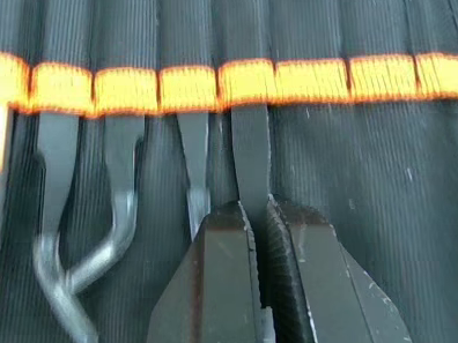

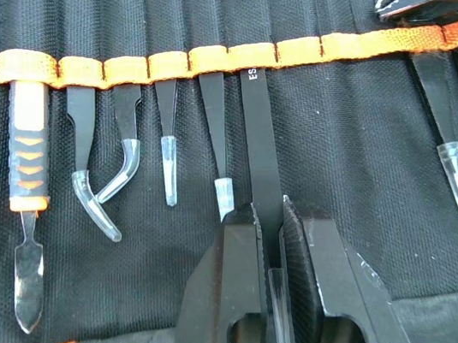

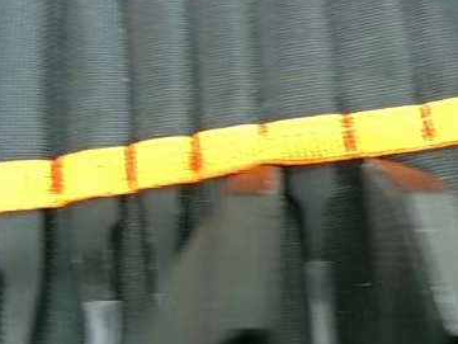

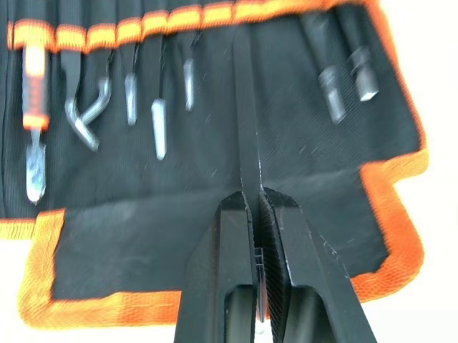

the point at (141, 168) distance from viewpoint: 0.124 m
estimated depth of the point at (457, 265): 0.101 m
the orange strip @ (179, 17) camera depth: 0.136 m
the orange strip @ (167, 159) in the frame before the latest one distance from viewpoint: 0.108 m
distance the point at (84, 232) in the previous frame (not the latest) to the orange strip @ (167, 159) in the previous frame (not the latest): 0.022 m
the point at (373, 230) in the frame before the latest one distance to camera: 0.085 m
